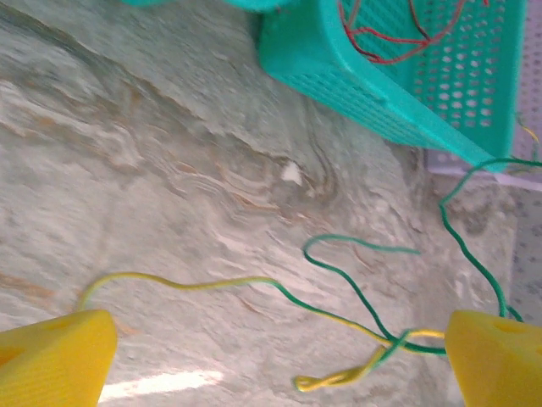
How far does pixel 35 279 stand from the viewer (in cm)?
17.2

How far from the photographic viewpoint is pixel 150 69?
20.5 cm

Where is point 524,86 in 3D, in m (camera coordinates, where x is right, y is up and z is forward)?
(0.405, 0.191, 0.533)

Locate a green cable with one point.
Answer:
(362, 297)

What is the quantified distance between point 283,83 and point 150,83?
0.109 metres

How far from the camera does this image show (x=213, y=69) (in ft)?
0.762

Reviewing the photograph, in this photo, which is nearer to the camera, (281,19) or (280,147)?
(281,19)

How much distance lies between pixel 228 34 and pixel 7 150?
157mm

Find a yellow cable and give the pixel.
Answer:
[187,284]

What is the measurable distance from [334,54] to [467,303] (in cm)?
49.4

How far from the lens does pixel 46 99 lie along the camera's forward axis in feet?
0.566

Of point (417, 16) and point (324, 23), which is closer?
point (324, 23)

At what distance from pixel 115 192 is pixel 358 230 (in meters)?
0.231

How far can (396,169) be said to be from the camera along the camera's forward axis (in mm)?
377

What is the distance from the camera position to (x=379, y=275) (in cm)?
36.2

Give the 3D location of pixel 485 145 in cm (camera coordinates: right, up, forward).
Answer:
(19.8, 5.5, 31.0)

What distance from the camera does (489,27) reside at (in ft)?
1.069

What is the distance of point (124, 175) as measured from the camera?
198 mm

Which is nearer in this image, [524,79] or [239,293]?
[239,293]
